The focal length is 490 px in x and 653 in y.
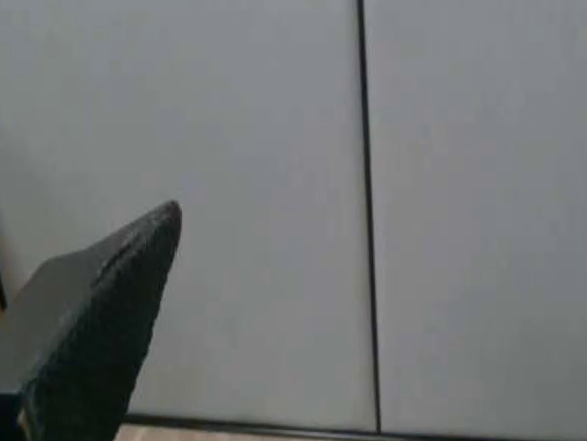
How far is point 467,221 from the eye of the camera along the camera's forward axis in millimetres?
551

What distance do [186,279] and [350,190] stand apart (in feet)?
0.830

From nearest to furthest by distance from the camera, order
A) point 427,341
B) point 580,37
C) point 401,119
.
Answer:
point 580,37 → point 401,119 → point 427,341

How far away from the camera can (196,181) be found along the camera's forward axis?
627 millimetres

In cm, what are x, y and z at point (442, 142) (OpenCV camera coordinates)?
(16.2, -6.4, 52.6)

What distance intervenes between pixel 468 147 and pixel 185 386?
1.612ft

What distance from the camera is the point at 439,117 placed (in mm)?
517

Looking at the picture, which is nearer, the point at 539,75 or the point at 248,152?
the point at 539,75

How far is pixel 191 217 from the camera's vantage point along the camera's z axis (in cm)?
65.4

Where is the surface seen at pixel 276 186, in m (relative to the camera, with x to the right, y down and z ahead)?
(-0.019, -0.031, 0.601)

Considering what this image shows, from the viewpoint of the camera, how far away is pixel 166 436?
78.4 cm

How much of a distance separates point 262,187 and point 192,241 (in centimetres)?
12.1

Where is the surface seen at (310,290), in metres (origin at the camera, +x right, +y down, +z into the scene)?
(0.022, 0.068, 0.644)

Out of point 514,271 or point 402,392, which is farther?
point 402,392

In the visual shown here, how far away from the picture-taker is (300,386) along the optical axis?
0.708m

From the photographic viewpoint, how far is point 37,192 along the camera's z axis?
69.7 centimetres

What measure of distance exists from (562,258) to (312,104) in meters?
0.314

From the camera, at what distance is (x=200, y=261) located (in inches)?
26.49

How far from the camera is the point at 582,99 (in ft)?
1.525

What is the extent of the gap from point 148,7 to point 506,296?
48.1 centimetres

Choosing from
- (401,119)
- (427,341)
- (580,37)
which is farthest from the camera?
(427,341)

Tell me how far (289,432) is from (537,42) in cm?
52.4

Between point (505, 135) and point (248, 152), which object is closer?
point (505, 135)
